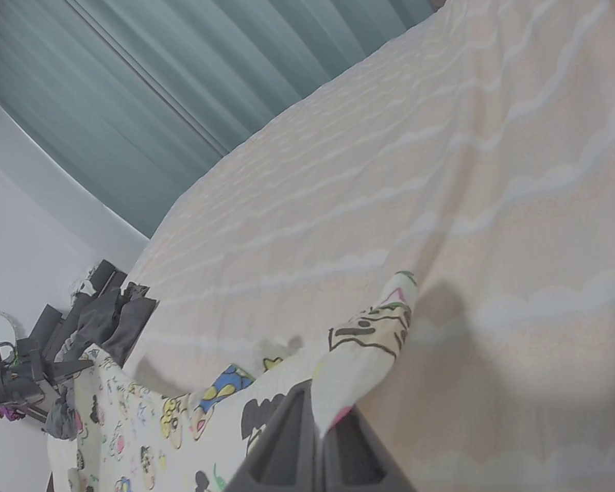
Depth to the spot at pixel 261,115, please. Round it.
1.38 meters.

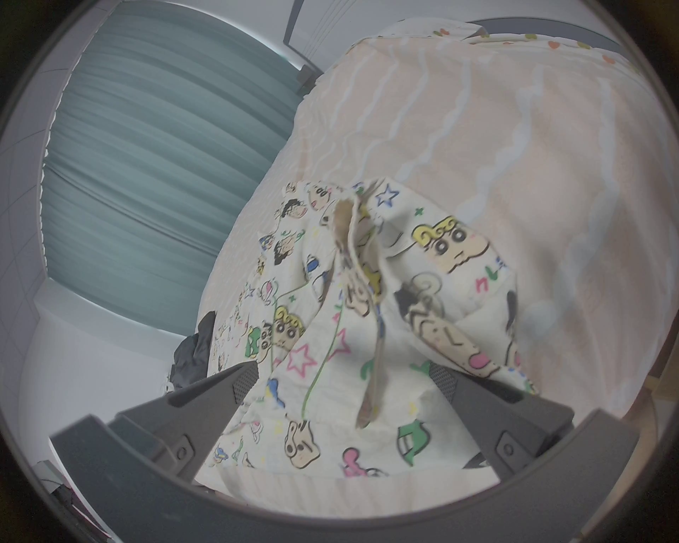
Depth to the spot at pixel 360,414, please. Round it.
0.09 meters.

